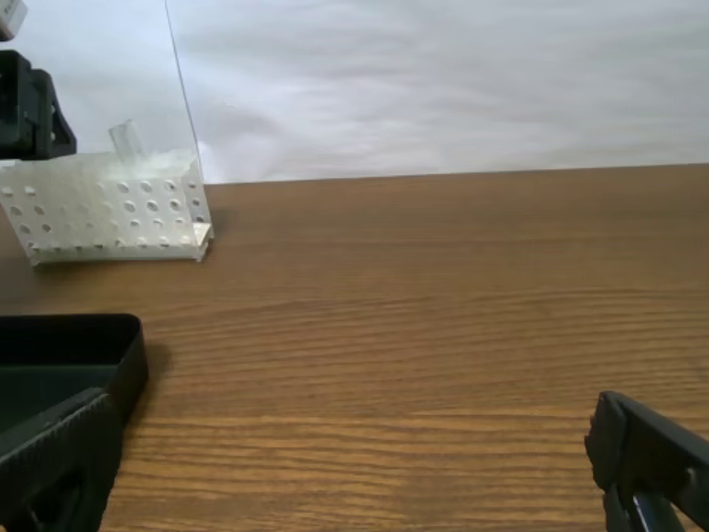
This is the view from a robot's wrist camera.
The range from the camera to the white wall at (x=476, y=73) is 565 mm.
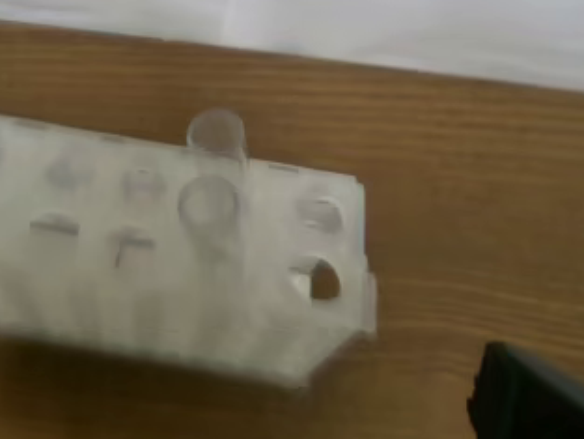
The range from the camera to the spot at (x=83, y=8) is 331 mm.
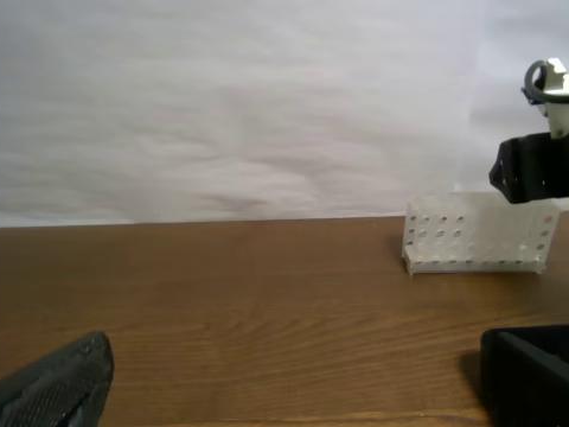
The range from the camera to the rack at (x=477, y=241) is 478 mm.
